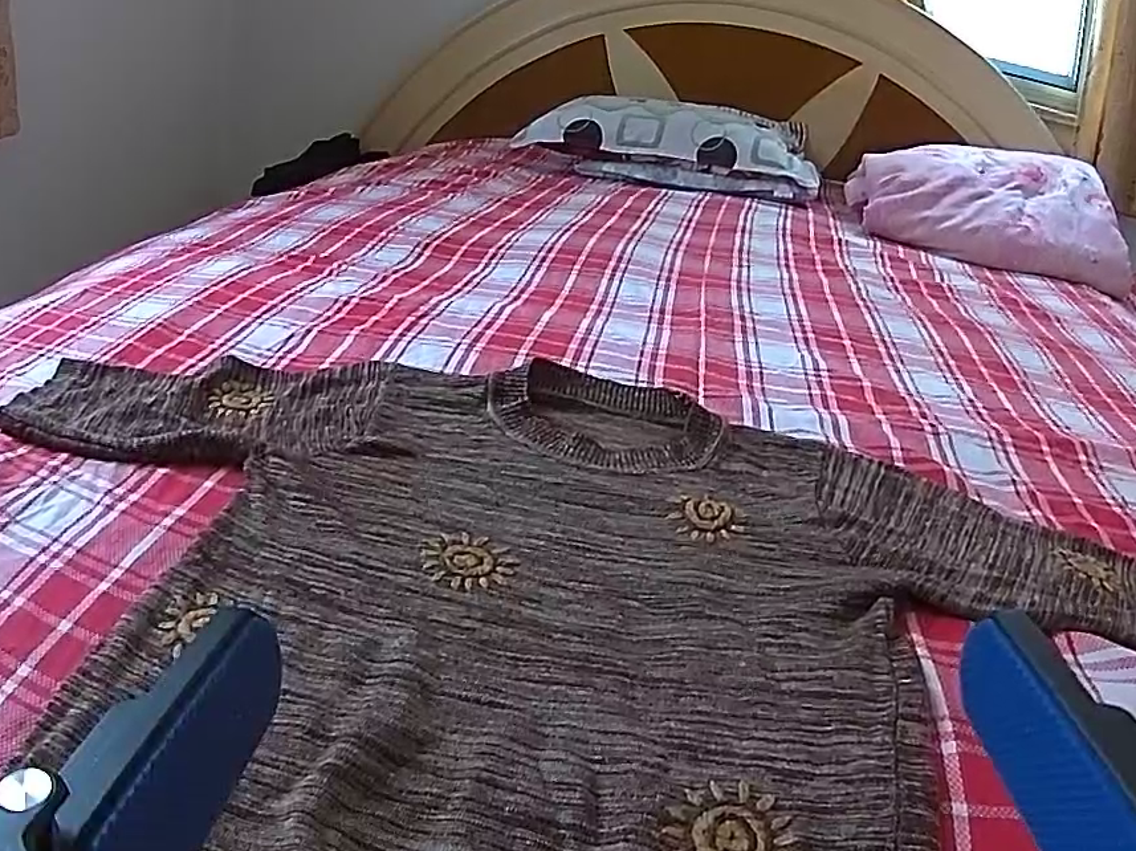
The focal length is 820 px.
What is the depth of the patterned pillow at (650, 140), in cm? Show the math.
Real span ≈ 58.8 cm
Edges: (527, 126), (806, 159)
Span in pixels = √((806 − 527)² + (159 − 126)²) = 281 px
Distance = focal length × real span ÷ span in pixels = 820 × 58.8 ÷ 281 = 171.6 cm
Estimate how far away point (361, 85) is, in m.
2.093
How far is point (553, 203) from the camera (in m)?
1.421
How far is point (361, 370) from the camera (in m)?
0.667
